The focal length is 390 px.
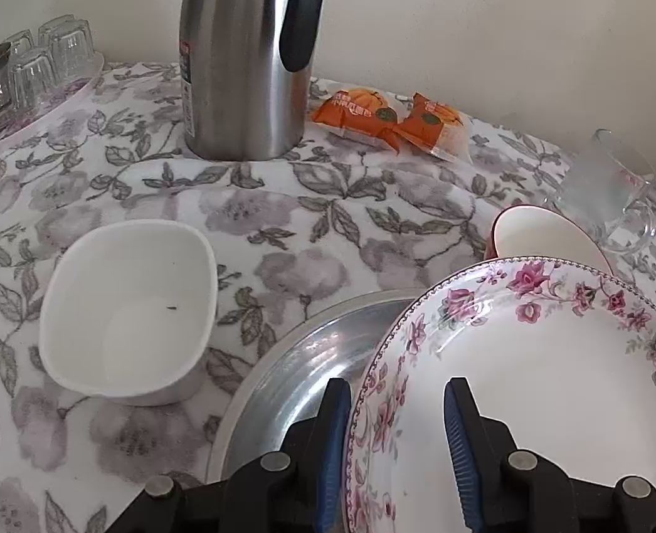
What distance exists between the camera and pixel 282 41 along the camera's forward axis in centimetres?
23.1

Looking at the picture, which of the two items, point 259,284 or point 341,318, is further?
point 259,284

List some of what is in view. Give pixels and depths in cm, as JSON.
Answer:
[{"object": "round stainless-steel basin", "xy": [295, 362], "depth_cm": 18.5}, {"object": "tabletop", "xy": [283, 230], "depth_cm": 30.8}, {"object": "square white ceramic bowl", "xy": [129, 311], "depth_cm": 24.9}]

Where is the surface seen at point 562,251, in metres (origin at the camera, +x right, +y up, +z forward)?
(0.196, 0.015, 0.282)

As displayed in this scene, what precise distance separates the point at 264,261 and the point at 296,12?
0.589ft

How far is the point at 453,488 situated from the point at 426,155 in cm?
34.1

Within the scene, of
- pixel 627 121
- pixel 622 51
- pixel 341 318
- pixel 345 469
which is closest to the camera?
pixel 345 469

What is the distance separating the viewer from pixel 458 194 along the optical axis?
1.124 feet

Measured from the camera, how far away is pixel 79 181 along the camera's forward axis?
1.055 ft

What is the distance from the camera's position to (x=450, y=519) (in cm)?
10.8

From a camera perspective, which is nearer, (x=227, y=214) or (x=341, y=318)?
(x=341, y=318)

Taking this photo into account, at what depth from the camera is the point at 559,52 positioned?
400 millimetres

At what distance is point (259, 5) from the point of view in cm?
24.3

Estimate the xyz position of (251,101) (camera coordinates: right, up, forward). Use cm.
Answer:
(-7.0, 14.2, 30.8)

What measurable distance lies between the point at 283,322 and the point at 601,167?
30.5cm

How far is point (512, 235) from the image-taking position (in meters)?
0.28

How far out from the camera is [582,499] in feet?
0.19

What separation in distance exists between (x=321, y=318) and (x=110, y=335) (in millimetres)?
158
